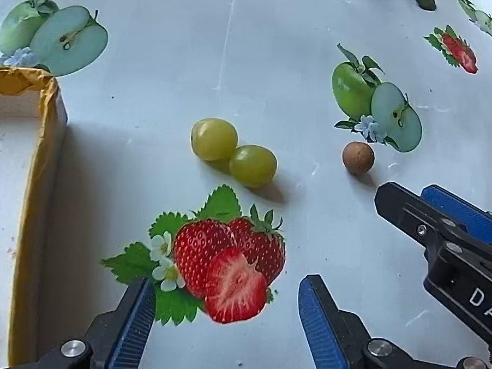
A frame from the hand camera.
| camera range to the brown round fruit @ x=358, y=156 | 20.1 cm. |
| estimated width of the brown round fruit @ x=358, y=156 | 2.2 cm. |
